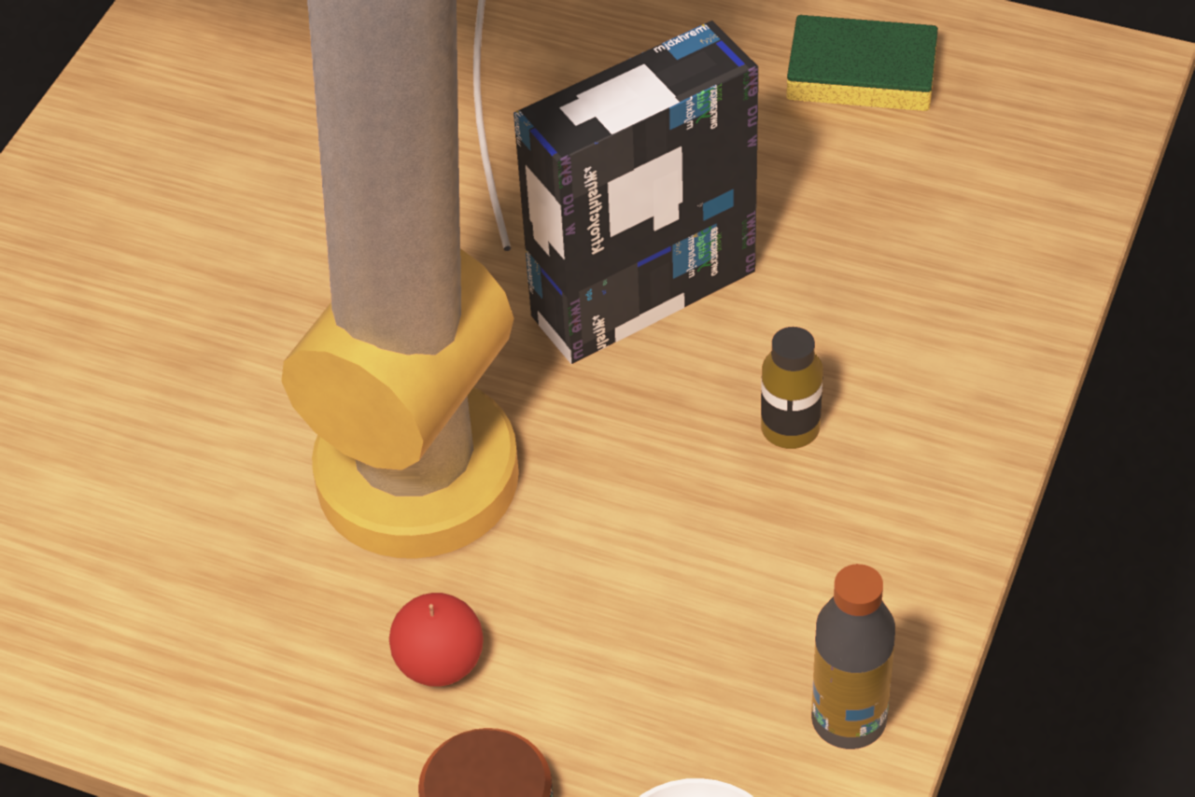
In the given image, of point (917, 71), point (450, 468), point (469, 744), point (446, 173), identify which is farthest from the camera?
point (917, 71)

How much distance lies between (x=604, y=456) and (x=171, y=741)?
0.368 metres

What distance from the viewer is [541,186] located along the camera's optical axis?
5.781ft

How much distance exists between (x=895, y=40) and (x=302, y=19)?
0.495 m

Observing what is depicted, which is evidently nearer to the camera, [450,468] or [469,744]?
[469,744]

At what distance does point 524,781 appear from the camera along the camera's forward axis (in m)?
1.612

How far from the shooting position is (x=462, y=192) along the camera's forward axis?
6.539 ft

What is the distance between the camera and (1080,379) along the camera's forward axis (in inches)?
73.12

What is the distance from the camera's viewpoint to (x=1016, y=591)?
8.285 ft

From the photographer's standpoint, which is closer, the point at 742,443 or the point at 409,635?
the point at 409,635

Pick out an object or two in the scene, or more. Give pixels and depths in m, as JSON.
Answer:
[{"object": "bottle", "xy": [792, 389], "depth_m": 1.769}, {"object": "sponge", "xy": [862, 62], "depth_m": 2.030}]

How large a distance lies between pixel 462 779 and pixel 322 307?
45.4 cm

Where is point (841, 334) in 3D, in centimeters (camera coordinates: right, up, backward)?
(18.1, 4.7, -188.6)

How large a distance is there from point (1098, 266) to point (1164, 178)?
1004 millimetres

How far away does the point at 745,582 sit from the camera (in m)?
1.746

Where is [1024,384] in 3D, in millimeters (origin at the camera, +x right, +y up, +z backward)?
(310, 11, -1849)

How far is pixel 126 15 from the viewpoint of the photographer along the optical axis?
2140 millimetres

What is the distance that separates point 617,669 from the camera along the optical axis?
67.13 inches
